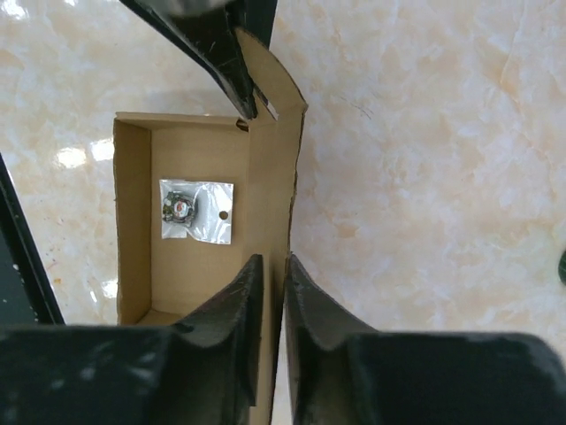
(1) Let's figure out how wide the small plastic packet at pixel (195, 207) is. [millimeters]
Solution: About 58 mm
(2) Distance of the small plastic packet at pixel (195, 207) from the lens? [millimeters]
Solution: About 298 mm
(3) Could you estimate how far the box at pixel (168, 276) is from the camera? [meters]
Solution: About 0.315 m
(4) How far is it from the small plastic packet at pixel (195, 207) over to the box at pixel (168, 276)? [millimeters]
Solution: About 71 mm
